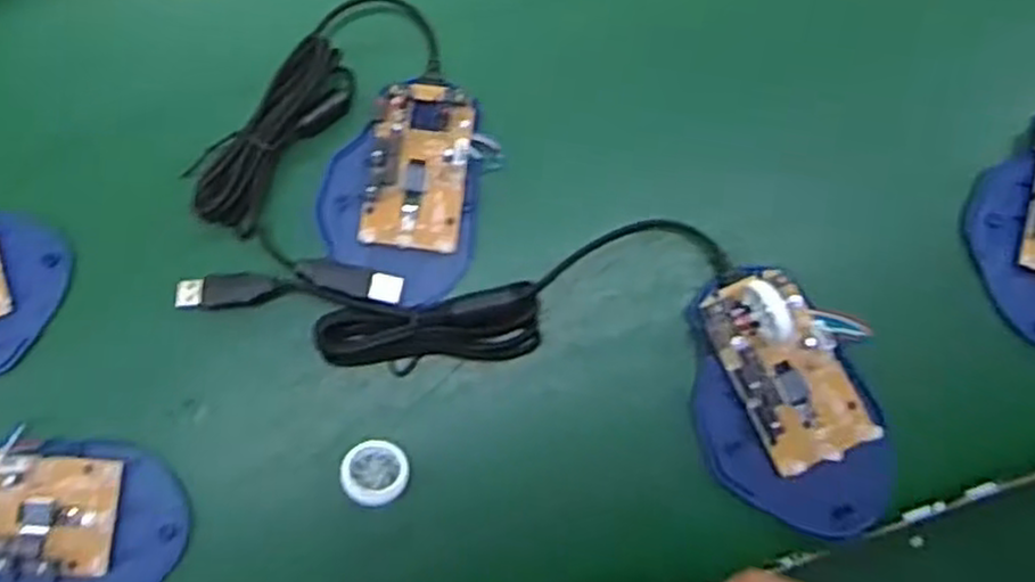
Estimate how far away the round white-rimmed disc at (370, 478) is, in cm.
34.4
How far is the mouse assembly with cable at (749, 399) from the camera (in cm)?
35.2
